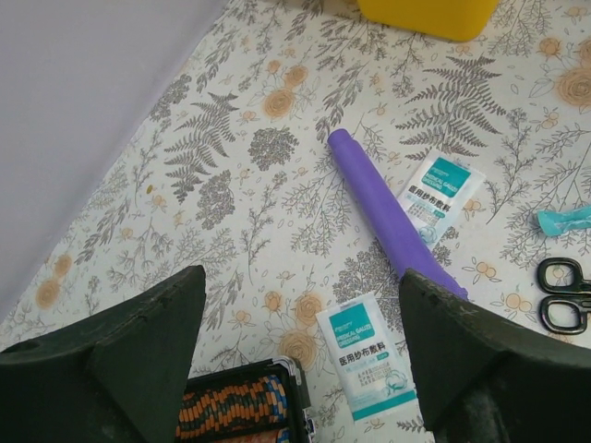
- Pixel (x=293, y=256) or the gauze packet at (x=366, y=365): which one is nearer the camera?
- Closer: the gauze packet at (x=366, y=365)
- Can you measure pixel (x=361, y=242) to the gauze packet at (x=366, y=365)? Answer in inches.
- It's about 4.5 inches.
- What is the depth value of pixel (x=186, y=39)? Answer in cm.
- Roughly 56.8 centimeters.
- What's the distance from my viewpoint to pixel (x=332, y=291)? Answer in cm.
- Close to 38.7 centimeters.
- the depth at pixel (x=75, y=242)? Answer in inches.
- Close to 21.0 inches.
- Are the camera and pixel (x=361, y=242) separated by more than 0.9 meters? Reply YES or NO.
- NO
